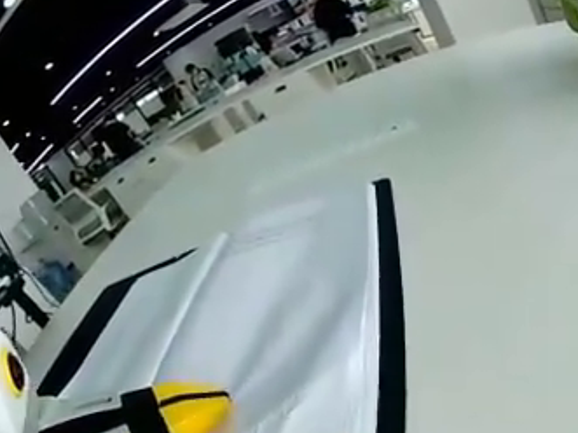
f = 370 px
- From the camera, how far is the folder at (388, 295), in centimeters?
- 24.0 centimeters
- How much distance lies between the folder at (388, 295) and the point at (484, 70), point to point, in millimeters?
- 568 millimeters
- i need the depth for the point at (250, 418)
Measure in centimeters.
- 18.8 centimeters
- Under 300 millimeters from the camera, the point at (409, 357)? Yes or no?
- Yes
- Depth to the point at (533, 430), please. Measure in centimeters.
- 11.8 centimeters
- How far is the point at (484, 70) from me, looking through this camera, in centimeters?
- 58.6 centimeters
